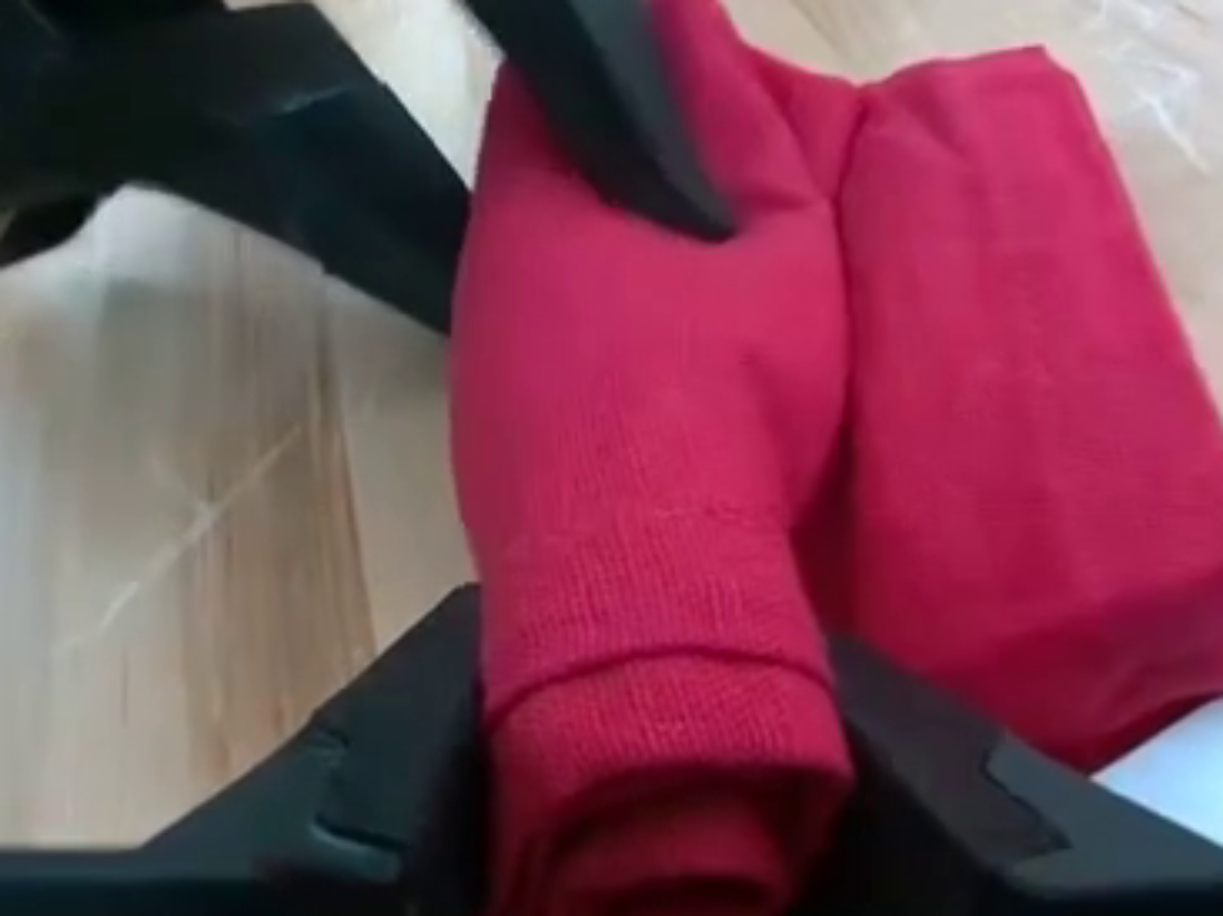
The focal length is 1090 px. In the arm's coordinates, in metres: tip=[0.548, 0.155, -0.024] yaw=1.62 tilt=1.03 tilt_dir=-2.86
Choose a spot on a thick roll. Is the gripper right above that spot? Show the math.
Thick roll: at (656, 469)
Going straight down, the gripper lands at: (627, 620)
Offset right in the picture ~ 0.011 m
Offset up in the picture ~ -0.002 m
Picture right, in the arm's axes = (cos(yaw), sin(yaw)) = (cos(1.62), sin(1.62)) = (-0.049, 0.999)
Picture up, in the arm's axes = (-sin(yaw), cos(yaw)) = (-0.999, -0.049)
Move = offset right * picture right + offset up * picture up = 0.011 * (-0.049, 0.999) + (-0.002) * (-0.999, -0.049) = (0.001, 0.011) m
New position = tip + move = (0.548, 0.155) + (0.001, 0.011) = (0.549, 0.166) m
Length of the move = sqrt(0.001**2 + 0.011**2) = 0.011 m
Lined up (within 0.02 m)? 0.011 < 0.02, so yes
